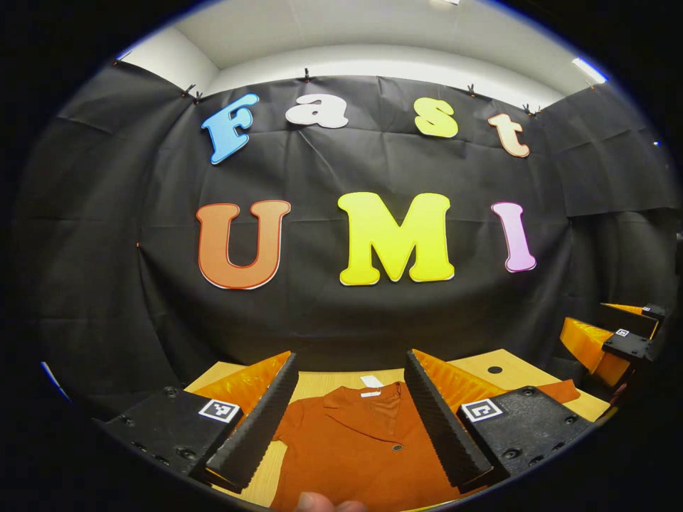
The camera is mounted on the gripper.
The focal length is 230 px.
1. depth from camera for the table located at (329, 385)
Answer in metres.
0.592 m
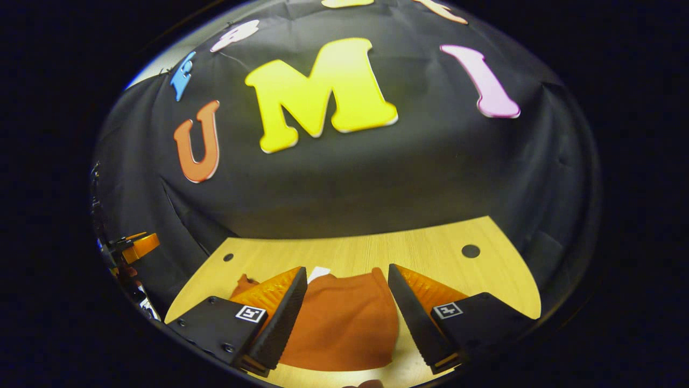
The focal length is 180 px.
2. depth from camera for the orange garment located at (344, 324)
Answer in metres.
0.252 m
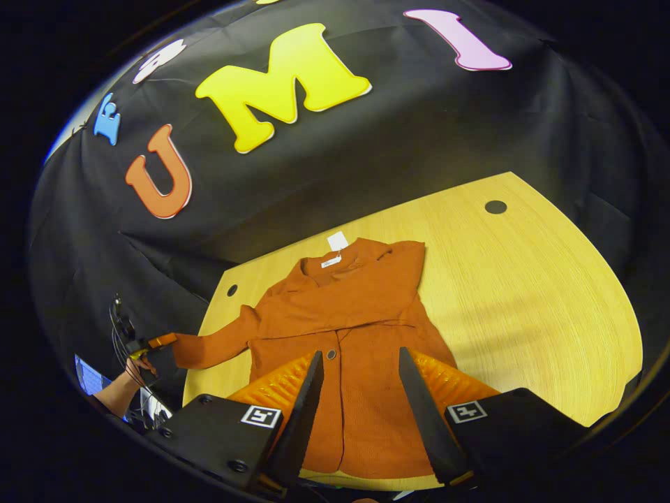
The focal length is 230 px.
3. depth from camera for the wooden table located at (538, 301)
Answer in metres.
0.241 m
